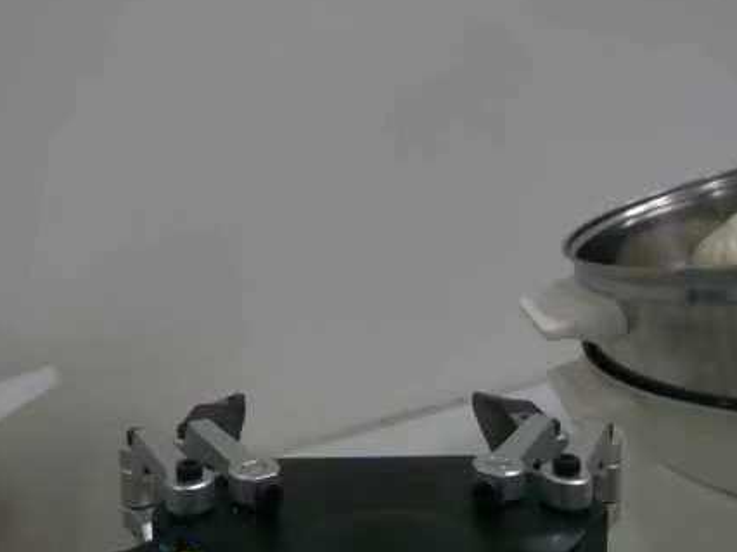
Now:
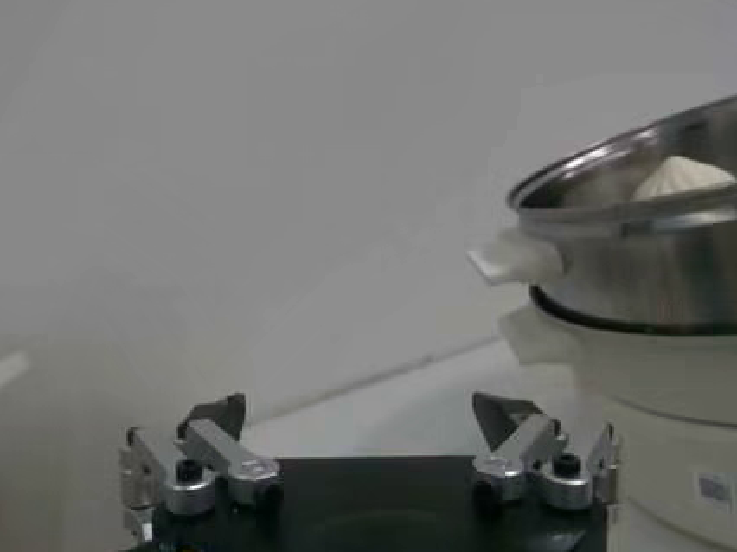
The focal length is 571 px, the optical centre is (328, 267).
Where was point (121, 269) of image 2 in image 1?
[157, 289]
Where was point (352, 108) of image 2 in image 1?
[398, 140]
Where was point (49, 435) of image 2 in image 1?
[73, 450]
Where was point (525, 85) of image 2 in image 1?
[577, 126]
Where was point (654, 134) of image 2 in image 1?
[722, 186]
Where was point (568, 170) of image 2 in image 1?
[626, 218]
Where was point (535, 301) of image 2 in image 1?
[589, 357]
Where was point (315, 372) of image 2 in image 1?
[345, 406]
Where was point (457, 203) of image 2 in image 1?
[501, 242]
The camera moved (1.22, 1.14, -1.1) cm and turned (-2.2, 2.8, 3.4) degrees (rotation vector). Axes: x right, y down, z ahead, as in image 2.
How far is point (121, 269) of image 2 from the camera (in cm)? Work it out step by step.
Match in image 1: (157, 289)
Lens distortion: small
With the camera's turn undone = (157, 289) rotated by (2.2, -2.8, -3.4) degrees = (127, 278)
Shift in y = 278 − 269 = 9 px, too small to triangulate
Depth ≈ 71.0 cm
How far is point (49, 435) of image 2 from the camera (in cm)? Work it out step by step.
Match in image 1: (73, 450)
Lens distortion: small
With the camera's turn undone = (73, 450) rotated by (2.2, -2.8, -3.4) degrees = (53, 446)
Shift in y = 446 − 435 = 11 px
Pixels from centre = 446 − 267 = 179 px
Depth = (focal length × move down − pixels from centre × move ahead) ÷ shift = (571 × 1.14 − 179 × (-1.1)) ÷ 11 = (650.94 − (-196.9)) ÷ 11 = 847.84 ÷ 11 = 77.1 cm
